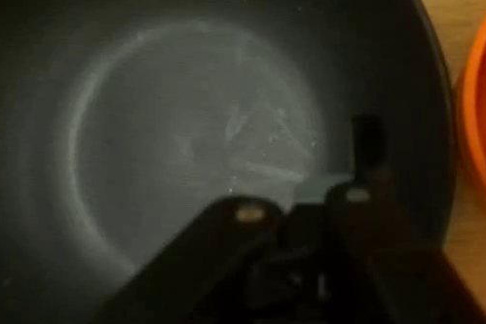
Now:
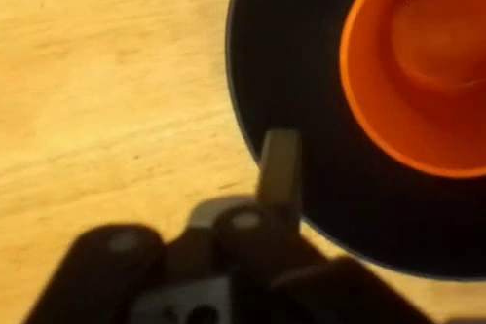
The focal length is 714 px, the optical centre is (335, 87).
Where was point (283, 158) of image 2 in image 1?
on the gripper
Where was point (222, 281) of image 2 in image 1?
on the gripper
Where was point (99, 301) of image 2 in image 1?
on the gripper
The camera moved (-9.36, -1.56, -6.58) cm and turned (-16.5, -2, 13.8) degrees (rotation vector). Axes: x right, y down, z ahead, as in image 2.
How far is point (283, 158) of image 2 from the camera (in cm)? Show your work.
Same point in image 1: it moves with the camera, so can't triangulate
Depth by eye ≈ 14.3 cm
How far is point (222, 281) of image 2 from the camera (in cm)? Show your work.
Same point in image 1: it moves with the camera, so can't triangulate
Depth by eye ≈ 11.2 cm
